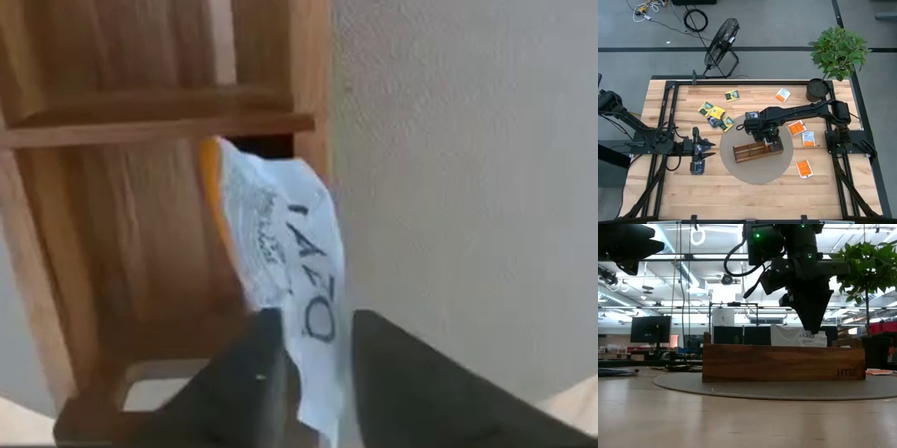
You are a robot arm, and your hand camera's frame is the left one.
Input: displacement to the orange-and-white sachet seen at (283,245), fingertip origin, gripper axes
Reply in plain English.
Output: The orange-and-white sachet seen at (283,245) is 0.8 centimeters to the left, 1.6 centimeters up and 0.6 centimeters forward.
